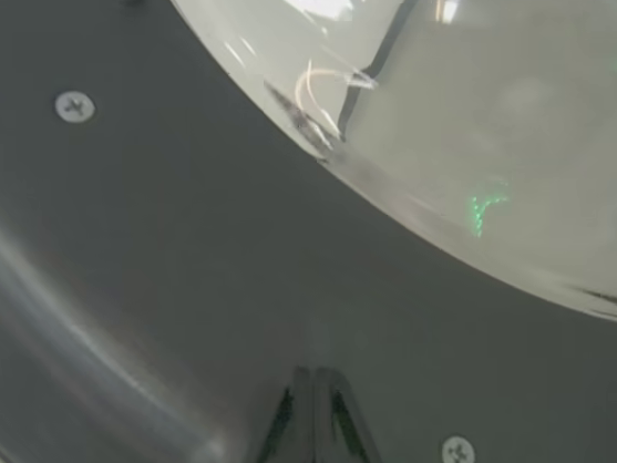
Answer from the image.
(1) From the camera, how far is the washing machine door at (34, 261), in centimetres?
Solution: Approximately 11.6 centimetres
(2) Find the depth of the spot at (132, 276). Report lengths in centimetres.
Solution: Approximately 11.9 centimetres
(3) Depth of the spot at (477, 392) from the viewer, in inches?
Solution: Approximately 4.9 inches
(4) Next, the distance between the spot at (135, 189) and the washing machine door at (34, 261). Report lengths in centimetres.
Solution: Approximately 2.7 centimetres
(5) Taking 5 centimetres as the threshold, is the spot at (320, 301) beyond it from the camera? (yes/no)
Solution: Yes
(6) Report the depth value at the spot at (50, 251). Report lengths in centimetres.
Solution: Approximately 11.7 centimetres
